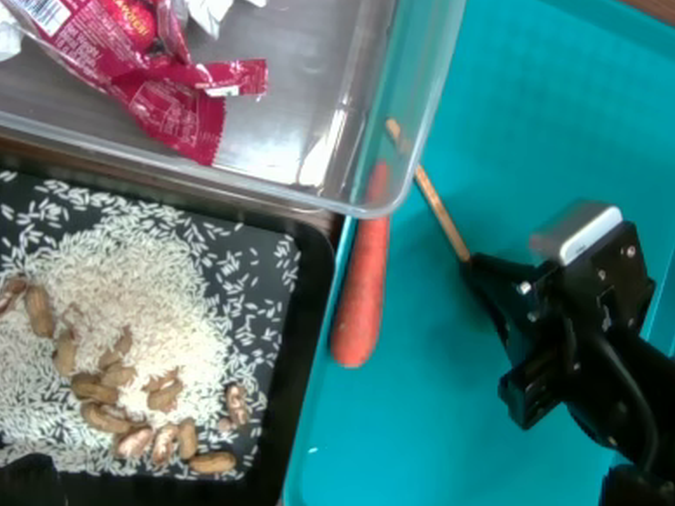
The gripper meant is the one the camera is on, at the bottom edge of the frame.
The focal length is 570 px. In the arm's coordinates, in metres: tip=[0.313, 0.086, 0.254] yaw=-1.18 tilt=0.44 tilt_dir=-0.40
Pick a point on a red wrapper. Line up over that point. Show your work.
Red wrapper: at (131, 49)
Where the gripper would land: (191, 278)
Offset right in the image ≈ -0.031 m
Offset up in the image ≈ 0.120 m
Image right, in the arm's axes = (cos(yaw), sin(yaw)) = (cos(-1.18), sin(-1.18)) = (0.381, -0.925)
Image up, in the arm's axes = (-sin(yaw), cos(yaw)) = (0.925, 0.381)
Move = offset right · image right + offset up · image up = -0.031 · (0.381, -0.925) + 0.120 · (0.925, 0.381) = (0.099, 0.074) m
Goal = tip + move = (0.313, 0.086) + (0.099, 0.074) = (0.412, 0.160) m
Distance to move = √(0.099² + 0.074²) = 0.124 m
Lined up to begin with (within 0.02 m)? 0.124 ≥ 0.02, so no
